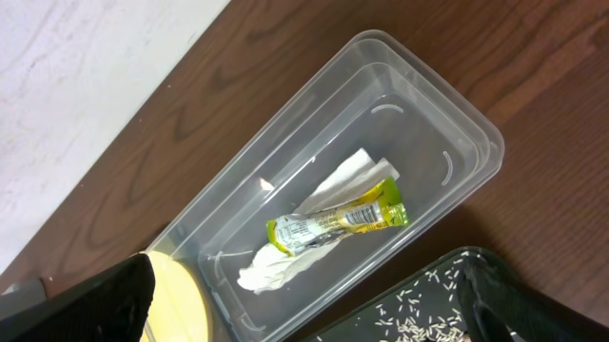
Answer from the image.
distance from the point at <591, 21> to the green-and-yellow wrapper located at <338, 220> = 10in.
distance from the white napkin located at <285, 260> to the point at <519, 297> = 10in.
distance from the point at <142, 258> to the point at <397, 274> = 10in.
distance from the point at <579, 319> to the point at <296, 322> = 12in.
further back: the green-and-yellow wrapper located at <338, 220> or the white napkin located at <285, 260> = The white napkin.
depth reading for the point at <142, 258> = 4in.
